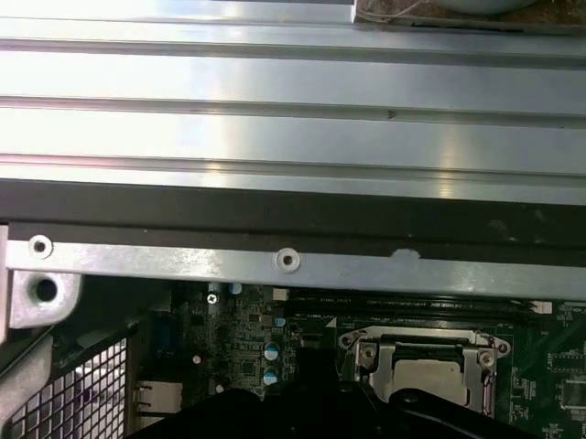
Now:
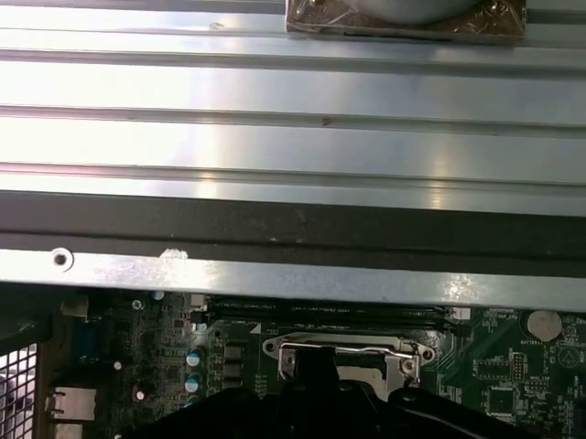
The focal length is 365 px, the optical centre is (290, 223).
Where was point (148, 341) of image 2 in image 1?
[223, 335]
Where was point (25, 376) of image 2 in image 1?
[118, 370]
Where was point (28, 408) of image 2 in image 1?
[121, 401]
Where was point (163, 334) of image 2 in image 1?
[238, 328]
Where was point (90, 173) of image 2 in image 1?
[154, 166]
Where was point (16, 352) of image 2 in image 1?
[113, 347]
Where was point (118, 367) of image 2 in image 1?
[197, 361]
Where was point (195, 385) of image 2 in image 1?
[273, 378]
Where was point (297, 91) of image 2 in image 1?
[364, 84]
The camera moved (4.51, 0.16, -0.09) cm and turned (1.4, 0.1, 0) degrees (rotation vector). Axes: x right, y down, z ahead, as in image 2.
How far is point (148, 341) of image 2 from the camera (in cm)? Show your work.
In image 1: (223, 335)
Lens distortion: small
Without the rotation = (223, 335) rotated by (-1.4, -0.1, 0) degrees = (222, 345)
Parallax in x = 222 − 148 = 74 px
Pixels from centre = 222 − 290 = -68 px
Depth = (focal length × move right − pixels from centre × move ahead) / parallax = (365 × 4.51 − (-68) × (-0.09)) / 74 = (1646.15 − 6.12) / 74 = 1640.03 / 74 = 22.2 cm
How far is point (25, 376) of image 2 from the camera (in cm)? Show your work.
In image 1: (118, 370)
Lens distortion: small
Without the rotation = (118, 370) rotated by (-1.4, -0.1, 0) degrees = (115, 381)
Parallax in x = 115 − 25 = 90 px
Pixels from centre = 115 − 290 = -175 px
Depth = (focal length × move right − pixels from centre × move ahead) / parallax = (365 × 4.51 − (-175) × (-0.09)) / 90 = (1646.15 − 15.75) / 90 = 1630.4 / 90 = 18.1 cm
